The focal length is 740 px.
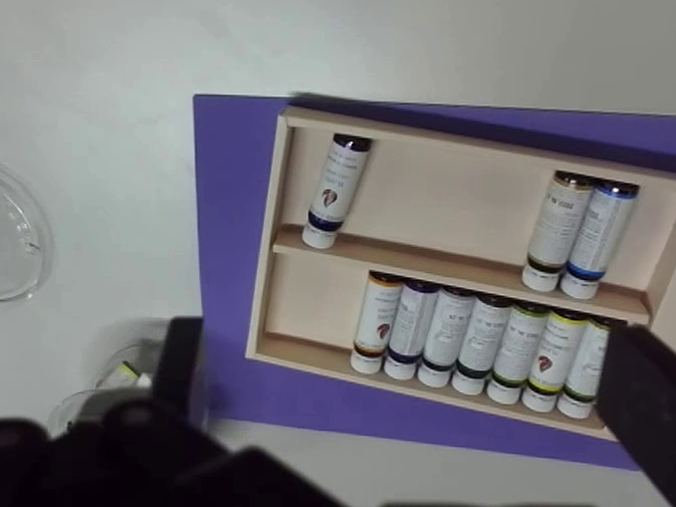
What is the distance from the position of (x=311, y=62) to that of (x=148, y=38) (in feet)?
0.346

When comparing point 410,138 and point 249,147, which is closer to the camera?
point 410,138

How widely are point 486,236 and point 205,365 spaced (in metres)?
0.232

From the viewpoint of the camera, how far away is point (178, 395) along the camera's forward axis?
123 mm

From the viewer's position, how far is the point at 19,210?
520 mm

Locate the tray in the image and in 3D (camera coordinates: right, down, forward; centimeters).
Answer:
(450,199), at (7.1, -3.5, 48.5)

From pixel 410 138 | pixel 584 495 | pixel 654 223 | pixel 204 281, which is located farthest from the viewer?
pixel 584 495

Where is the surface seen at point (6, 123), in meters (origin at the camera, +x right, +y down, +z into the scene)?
(-0.230, -0.090, 0.493)

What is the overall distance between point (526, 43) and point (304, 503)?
1.321 feet

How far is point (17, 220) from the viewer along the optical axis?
20.64 inches

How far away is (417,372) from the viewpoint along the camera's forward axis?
0.518 meters

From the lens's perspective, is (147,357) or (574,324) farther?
(147,357)

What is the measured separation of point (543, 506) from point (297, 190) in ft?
1.044

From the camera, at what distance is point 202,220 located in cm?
51.0

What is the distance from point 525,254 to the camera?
49.5cm

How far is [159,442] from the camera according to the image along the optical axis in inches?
4.19

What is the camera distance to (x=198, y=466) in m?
0.095

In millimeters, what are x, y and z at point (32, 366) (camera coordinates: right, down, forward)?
(-249, 93, 579)
